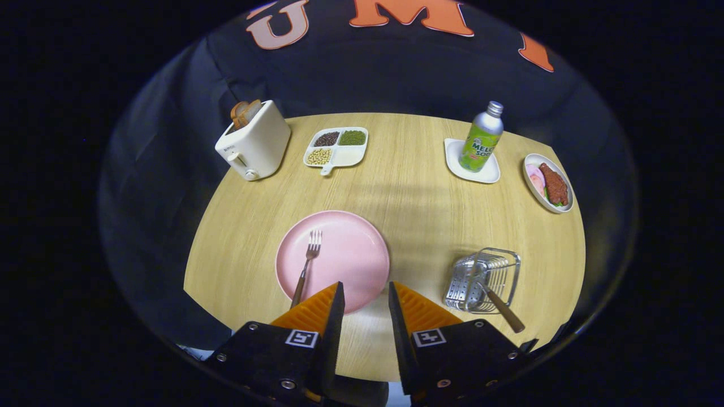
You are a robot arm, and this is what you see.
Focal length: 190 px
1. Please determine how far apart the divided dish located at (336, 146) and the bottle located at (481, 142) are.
about 331 millimeters
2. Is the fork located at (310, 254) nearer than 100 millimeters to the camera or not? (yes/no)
no
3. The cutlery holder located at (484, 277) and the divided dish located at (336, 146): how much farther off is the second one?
about 189 millimeters
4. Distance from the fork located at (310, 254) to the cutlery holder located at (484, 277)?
about 306 millimeters
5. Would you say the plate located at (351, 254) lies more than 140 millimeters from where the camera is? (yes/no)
yes
